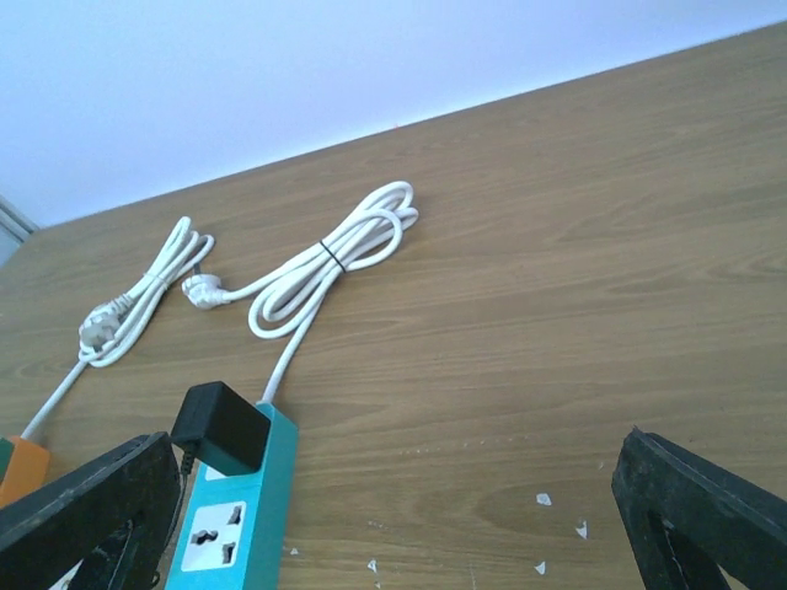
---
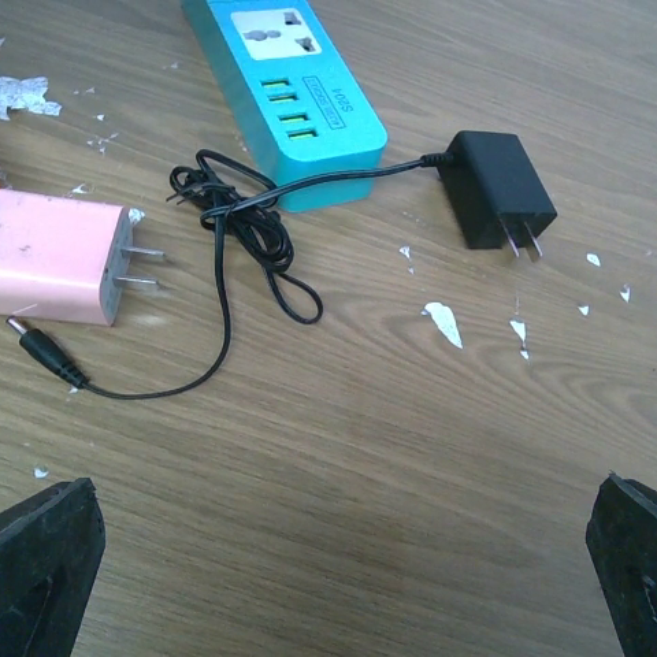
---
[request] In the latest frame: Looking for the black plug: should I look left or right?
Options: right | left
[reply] right
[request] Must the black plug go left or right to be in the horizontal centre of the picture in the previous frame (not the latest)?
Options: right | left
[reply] right
